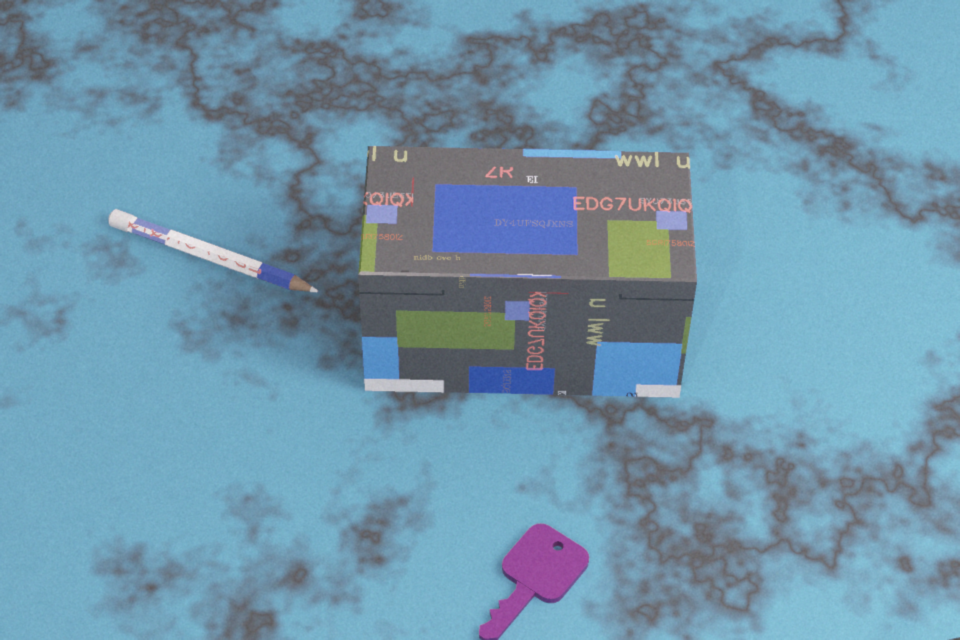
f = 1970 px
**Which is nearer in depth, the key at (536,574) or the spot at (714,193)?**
the key at (536,574)

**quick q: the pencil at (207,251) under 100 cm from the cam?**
yes

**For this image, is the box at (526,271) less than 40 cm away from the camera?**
no

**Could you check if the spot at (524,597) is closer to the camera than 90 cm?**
yes

